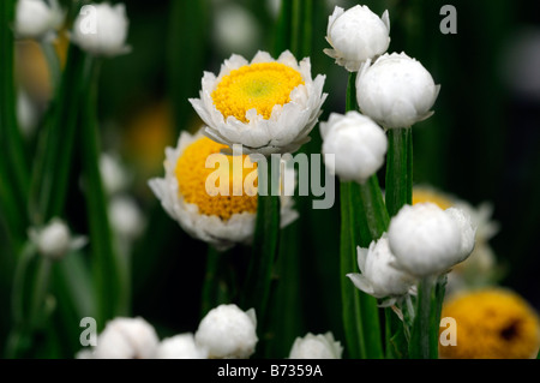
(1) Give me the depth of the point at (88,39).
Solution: The depth is 19.6 cm.
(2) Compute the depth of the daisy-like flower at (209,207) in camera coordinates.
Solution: I'd estimate 17.2 cm.
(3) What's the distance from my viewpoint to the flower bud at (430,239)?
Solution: It's 13.9 cm away.
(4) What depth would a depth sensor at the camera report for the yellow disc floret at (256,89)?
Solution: It's 15.8 cm away.
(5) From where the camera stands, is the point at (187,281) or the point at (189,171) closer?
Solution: the point at (189,171)
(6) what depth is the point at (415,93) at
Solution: The depth is 14.7 cm.
